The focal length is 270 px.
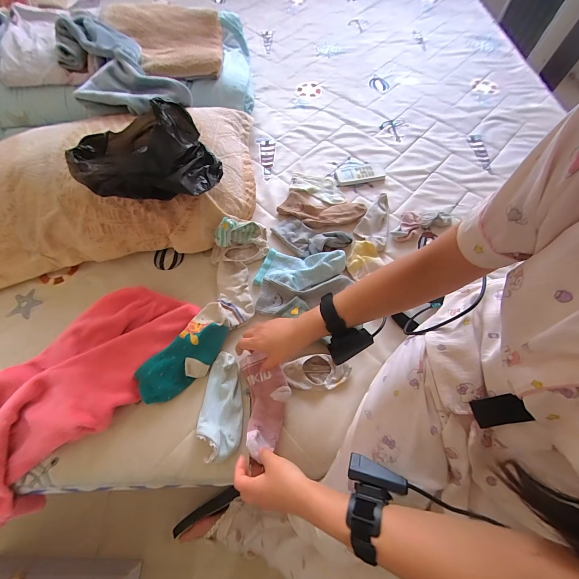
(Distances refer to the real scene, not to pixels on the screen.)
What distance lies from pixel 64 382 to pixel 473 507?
632 millimetres

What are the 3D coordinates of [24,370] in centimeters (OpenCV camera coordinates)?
(-45.2, 13.9, 46.9)

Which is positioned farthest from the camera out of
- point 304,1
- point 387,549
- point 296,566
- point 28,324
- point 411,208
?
point 304,1

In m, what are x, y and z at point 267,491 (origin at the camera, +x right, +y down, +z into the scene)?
(-0.028, 0.257, 0.349)

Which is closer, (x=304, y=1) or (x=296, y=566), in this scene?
(x=296, y=566)

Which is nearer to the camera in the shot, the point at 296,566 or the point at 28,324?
the point at 296,566

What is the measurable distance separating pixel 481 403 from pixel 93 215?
733 mm

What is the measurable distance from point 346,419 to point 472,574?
10.40 inches

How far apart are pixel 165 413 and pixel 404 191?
2.448 feet

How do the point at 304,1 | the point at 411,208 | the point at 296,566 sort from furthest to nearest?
the point at 304,1 > the point at 411,208 > the point at 296,566

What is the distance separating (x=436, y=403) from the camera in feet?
1.230

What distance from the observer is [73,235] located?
569 mm

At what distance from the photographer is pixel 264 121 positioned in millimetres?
865

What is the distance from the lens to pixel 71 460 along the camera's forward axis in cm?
44.9

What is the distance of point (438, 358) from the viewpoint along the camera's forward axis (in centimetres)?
40.3

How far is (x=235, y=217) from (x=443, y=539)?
594mm

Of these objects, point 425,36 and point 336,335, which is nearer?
point 336,335

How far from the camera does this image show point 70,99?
2.363 ft

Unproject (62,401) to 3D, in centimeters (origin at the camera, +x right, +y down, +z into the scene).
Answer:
(-35.5, 17.6, 43.0)

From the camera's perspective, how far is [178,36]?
820mm

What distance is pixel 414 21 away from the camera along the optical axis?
119.8 centimetres

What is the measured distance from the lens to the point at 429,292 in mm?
371

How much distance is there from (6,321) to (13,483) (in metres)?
0.308
